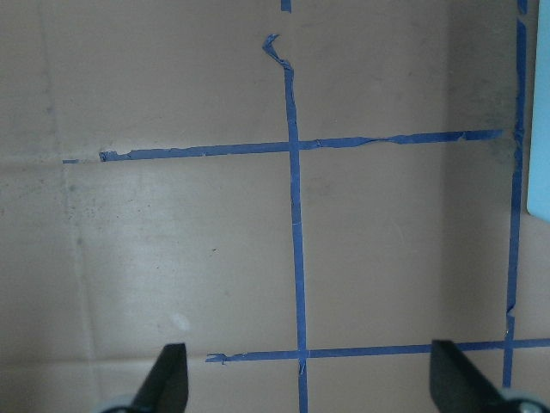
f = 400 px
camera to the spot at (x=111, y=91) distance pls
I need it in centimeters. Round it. ~42 cm
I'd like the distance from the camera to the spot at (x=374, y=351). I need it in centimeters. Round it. ~47 cm
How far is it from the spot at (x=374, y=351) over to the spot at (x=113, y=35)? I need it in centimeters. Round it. ~45 cm
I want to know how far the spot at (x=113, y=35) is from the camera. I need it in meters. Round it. ~0.41 m
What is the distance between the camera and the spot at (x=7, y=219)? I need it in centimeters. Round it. ~44 cm
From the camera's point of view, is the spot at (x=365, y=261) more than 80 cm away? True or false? false
